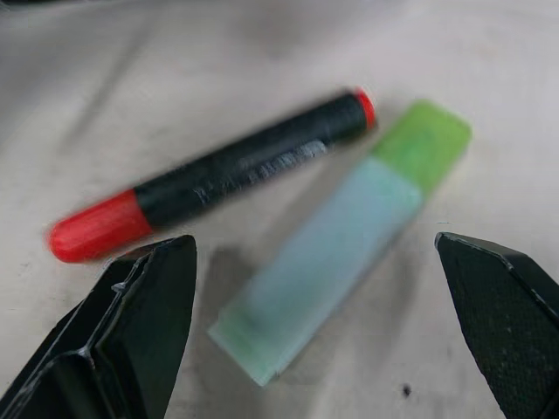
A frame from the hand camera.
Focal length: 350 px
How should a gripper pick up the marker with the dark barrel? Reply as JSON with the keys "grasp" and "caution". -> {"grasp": "Close the fingers across the middle of the barrel, at right angles to its length", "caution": "It is round and may roll, so close gently and avoid pulling on the cap"}
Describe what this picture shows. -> A black and red marker and a pale green highlighter-like object lie side by side on a light surface, with two dark gripper fingers at the edges.
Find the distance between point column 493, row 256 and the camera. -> I'd estimate 75 millimeters.
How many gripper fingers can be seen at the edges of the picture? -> Two gripper fingers can be seen.
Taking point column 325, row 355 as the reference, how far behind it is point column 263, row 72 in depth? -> 51 millimeters.
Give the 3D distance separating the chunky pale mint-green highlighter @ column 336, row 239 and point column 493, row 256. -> They're about 46 millimeters apart.
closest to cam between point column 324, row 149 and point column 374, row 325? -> point column 374, row 325
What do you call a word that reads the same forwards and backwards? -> A palindrome
